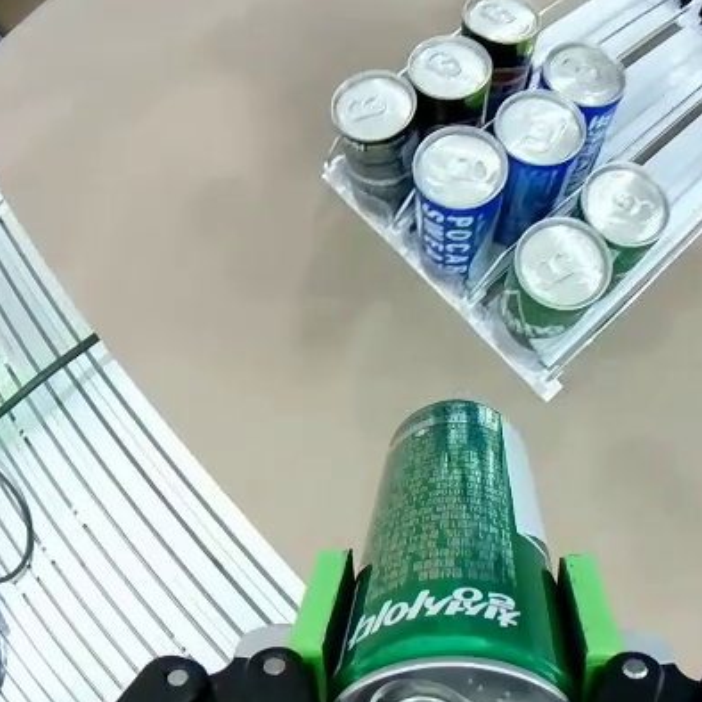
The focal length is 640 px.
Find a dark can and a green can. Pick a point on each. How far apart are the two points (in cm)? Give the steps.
Dark can: at (448, 68), depth ~ 36.2 cm
Green can: at (562, 261), depth ~ 33.0 cm
Difference across the image ~ 14.6 cm
Depth difference = 36.2 - 33.0 = 3.2 cm
Straight-line distance = sqrt(difference across the image**2 + depth difference**2) = sqrt(14.6**2 + 3.2**2) = 14.9 cm
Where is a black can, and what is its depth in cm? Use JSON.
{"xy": [376, 100], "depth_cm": 35.7}
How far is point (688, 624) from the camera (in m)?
0.444
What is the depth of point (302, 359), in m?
0.465
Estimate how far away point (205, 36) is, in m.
0.501
